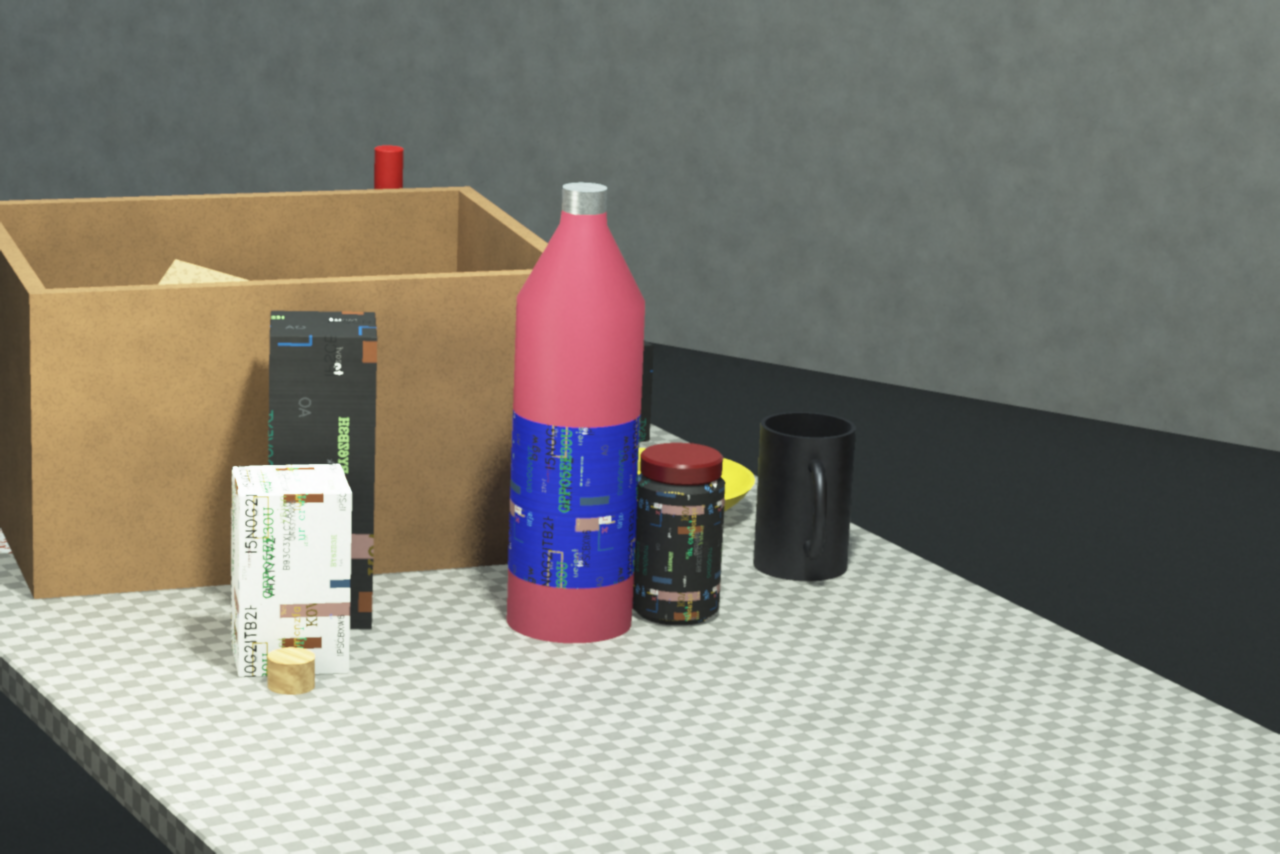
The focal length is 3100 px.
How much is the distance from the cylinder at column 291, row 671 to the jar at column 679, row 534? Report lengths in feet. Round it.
about 1 ft
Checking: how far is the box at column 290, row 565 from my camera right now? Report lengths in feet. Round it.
about 7 ft
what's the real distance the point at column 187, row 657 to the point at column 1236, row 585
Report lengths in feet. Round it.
about 9 ft
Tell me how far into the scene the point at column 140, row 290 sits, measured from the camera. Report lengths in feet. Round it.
about 7 ft
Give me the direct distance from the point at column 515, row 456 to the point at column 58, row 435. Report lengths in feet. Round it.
about 1 ft
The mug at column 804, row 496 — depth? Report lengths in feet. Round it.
about 7 ft
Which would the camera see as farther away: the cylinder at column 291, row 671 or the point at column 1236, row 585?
the point at column 1236, row 585
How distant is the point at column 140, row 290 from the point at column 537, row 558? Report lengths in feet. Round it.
about 1 ft
